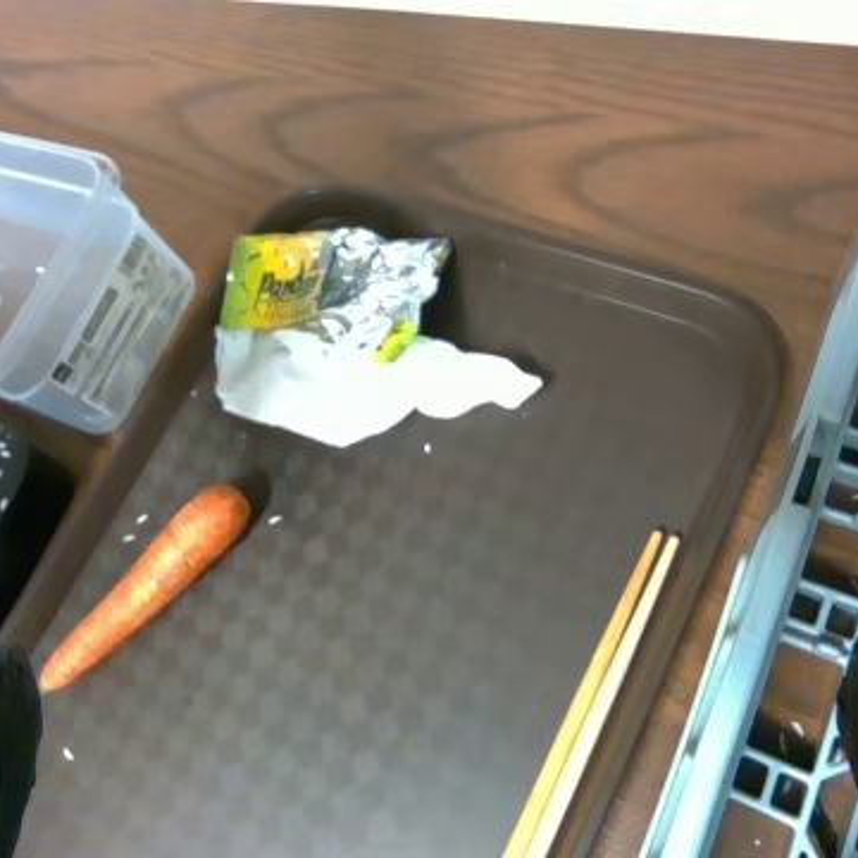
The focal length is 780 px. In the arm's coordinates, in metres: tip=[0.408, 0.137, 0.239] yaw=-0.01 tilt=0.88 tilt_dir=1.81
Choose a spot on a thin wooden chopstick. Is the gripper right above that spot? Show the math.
Thin wooden chopstick: at (585, 694)
Spot straight below the gripper: (619, 748)
Offset right in the image ~ -0.013 m
Offset up in the image ~ 0.021 m
Image right, in the arm's axes = (cos(yaw), sin(yaw)) = (cos(-0.01), sin(-0.01)) = (1.000, -0.010)
Image up, in the arm's axes = (-sin(yaw), cos(yaw)) = (0.010, 1.000)
Move = offset right * image right + offset up * image up = -0.013 * (1.000, -0.010) + 0.021 * (0.010, 1.000) = (-0.013, 0.021) m
Target = tip + move = (0.408, 0.137) + (-0.013, 0.021) = (0.395, 0.158) m
Length of the move = sqrt((-0.013)**2 + 0.021**2) = 0.025 m
Lined up (within 0.02 m)? 0.025 >= 0.02, so no
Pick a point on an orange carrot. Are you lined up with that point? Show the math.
Orange carrot: at (203, 527)
Spot straight below the gripper: (619, 748)
Offset right in the image ~ -0.188 m
Offset up in the image ~ 0.098 m
Image right, in the arm's axes = (cos(yaw), sin(yaw)) = (cos(-0.01), sin(-0.01)) = (1.000, -0.010)
Image up, in the arm's axes = (-sin(yaw), cos(yaw)) = (0.010, 1.000)
Move = offset right * image right + offset up * image up = -0.188 * (1.000, -0.010) + 0.098 * (0.010, 1.000) = (-0.187, 0.100) m
Target = tip + move = (0.408, 0.137) + (-0.187, 0.100) = (0.221, 0.237) m
Length of the move = sqrt((-0.187)**2 + 0.100**2) = 0.212 m
Lined up (within 0.02 m)? 0.212 >= 0.02, so no
